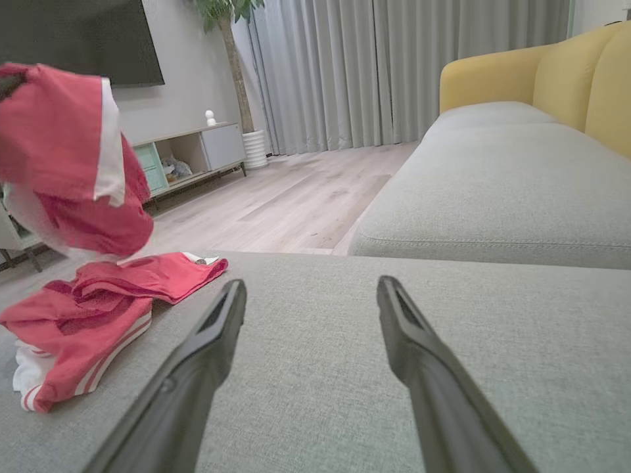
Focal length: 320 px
Where along the depth axis is pixel (407, 224), counting from the camera?
0.57 m
Judge whether pixel (121, 84) lies more than 1.4 m away from the camera.
yes
Seen from the camera, which is farther off, pixel (261, 108) or pixel (287, 382)?
pixel (261, 108)
If I'm looking through this camera, how far away is pixel (359, 398)?
0.20 m
depth of pixel (270, 168)
3.33 m
